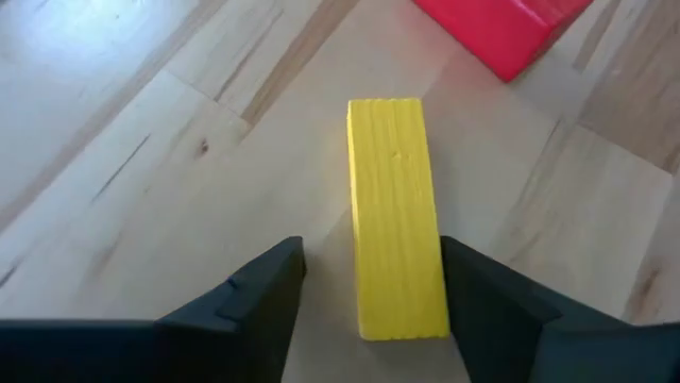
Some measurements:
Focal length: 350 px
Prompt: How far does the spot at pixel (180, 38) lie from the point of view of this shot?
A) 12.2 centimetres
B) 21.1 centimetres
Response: A

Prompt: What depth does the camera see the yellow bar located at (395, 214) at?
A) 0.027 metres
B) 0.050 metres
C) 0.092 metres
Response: C

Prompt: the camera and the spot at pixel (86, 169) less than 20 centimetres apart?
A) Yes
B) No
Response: A

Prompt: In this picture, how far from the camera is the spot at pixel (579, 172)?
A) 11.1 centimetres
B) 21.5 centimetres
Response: A

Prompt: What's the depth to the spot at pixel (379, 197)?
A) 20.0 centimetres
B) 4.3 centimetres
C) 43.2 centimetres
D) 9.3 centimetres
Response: D

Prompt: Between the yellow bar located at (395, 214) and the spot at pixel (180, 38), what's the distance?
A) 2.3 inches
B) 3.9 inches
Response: B

